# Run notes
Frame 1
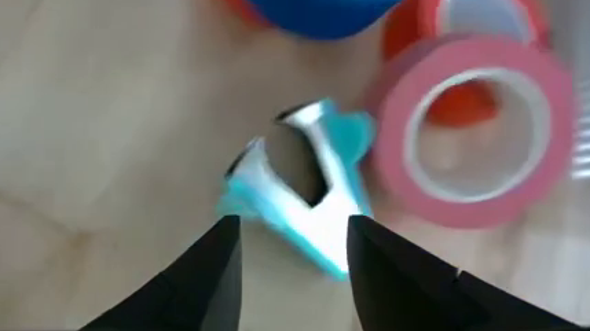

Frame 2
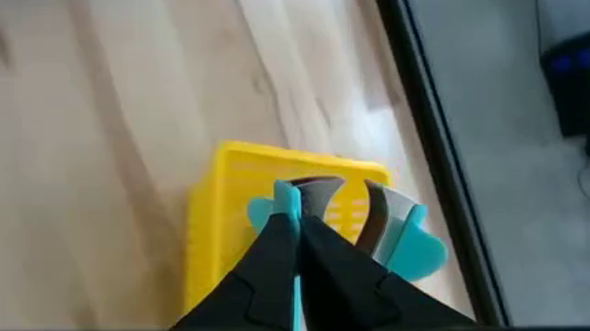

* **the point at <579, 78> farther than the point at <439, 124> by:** 1337 millimeters
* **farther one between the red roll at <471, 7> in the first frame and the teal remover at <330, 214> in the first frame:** The red roll
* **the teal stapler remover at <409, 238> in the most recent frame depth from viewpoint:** 140 millimeters
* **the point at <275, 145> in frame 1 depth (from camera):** 155 millimeters
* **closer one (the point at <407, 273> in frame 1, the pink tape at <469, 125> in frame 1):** The point at <407, 273> in frame 1
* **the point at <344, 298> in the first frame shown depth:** 155 millimeters
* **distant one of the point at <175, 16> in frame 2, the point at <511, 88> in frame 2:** The point at <511, 88> in frame 2
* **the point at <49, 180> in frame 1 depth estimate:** 125 millimeters
